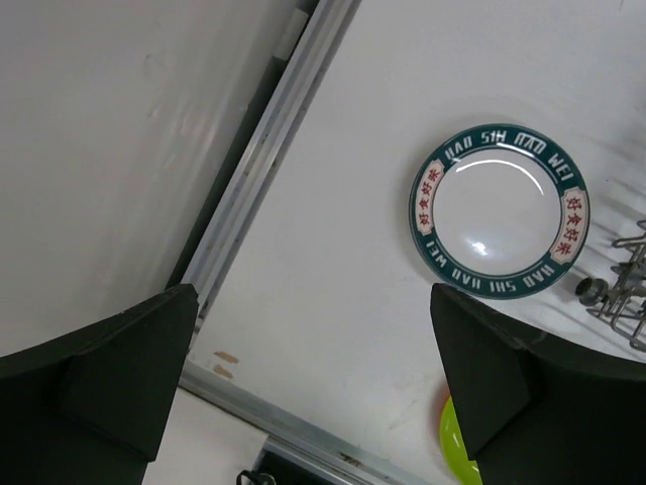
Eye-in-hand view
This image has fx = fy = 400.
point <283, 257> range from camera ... 479 mm
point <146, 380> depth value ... 111 mm
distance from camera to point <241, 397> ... 482 mm
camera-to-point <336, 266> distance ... 475 mm
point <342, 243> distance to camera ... 475 mm
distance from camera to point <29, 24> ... 405 mm
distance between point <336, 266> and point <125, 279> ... 246 mm
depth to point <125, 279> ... 456 mm
